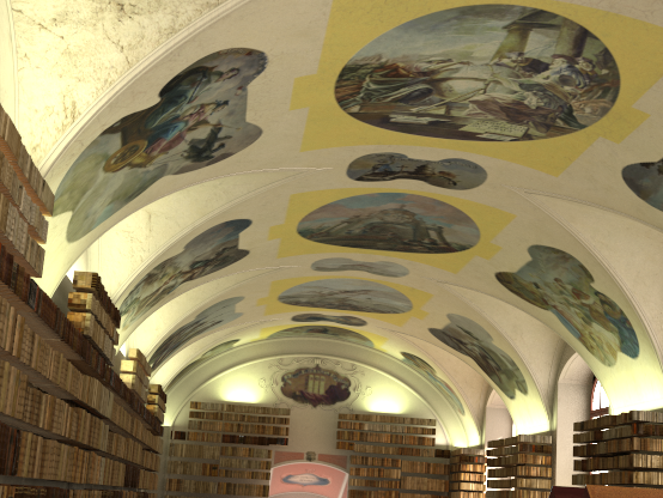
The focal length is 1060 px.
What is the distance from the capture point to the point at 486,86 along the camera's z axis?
48.0 feet

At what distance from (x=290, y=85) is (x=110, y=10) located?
3470 millimetres

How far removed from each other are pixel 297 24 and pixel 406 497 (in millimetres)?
26051

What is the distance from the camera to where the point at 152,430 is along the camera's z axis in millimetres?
31070

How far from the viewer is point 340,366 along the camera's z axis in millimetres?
37329

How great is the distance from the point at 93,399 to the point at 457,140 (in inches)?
273

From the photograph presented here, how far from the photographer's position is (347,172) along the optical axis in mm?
18545

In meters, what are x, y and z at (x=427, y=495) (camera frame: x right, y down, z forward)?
(3.28, 8.36, 35.80)

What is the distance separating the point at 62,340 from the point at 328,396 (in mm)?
24332

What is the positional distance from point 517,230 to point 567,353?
25.6ft

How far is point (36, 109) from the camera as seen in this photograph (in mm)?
11630

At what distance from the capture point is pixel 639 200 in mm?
16679

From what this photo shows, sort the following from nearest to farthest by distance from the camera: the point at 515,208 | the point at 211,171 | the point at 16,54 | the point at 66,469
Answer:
1. the point at 16,54
2. the point at 66,469
3. the point at 211,171
4. the point at 515,208

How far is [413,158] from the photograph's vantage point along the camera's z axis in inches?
702

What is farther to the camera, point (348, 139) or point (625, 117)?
point (348, 139)

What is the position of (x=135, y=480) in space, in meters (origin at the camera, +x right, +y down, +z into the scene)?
(-4.59, 5.44, 24.88)

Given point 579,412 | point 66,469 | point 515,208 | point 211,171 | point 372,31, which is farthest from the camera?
point 579,412

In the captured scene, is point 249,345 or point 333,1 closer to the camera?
point 333,1

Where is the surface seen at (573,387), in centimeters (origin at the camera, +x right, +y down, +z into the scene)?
(639, 365, 2778)

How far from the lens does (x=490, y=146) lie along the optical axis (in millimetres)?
16844

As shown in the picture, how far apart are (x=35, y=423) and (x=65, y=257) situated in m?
3.51

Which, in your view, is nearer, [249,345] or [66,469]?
[66,469]

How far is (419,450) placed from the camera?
3610 cm
